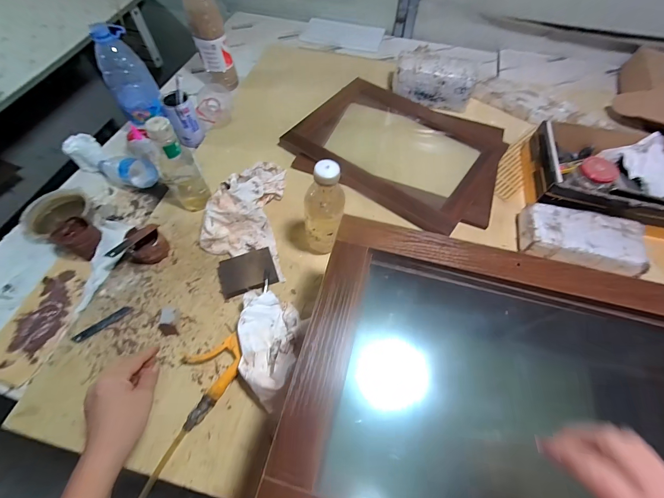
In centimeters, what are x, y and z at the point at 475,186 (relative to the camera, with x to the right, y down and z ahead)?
(32.9, -14.2, 67.2)

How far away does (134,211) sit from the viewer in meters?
0.674

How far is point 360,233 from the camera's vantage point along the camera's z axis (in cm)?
39.0

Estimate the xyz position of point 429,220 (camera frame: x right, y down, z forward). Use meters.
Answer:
(0.213, -0.062, 0.641)

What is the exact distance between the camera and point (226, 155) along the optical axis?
76.0 centimetres

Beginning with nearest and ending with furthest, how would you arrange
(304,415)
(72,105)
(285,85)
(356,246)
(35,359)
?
(304,415), (356,246), (35,359), (285,85), (72,105)

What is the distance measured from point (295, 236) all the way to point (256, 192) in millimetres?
130

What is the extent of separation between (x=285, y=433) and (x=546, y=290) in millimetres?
341

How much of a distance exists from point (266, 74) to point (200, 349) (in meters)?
0.877

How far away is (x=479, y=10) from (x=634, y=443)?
4.183 feet

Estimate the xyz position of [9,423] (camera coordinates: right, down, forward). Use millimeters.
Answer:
(-488, 264, 444)

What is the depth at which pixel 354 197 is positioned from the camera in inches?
26.48

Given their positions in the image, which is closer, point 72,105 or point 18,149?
point 18,149

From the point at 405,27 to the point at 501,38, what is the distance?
1.126 ft

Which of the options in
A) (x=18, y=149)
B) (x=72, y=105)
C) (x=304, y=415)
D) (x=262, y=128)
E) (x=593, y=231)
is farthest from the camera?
(x=72, y=105)

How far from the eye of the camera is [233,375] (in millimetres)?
472

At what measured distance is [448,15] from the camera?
1.026 m

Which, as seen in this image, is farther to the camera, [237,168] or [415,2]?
[415,2]

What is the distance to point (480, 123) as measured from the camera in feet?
2.732

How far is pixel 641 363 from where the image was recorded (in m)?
0.382

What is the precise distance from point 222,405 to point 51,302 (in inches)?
15.86

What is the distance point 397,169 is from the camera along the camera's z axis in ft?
2.433

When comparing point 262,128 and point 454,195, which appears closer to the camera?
point 454,195
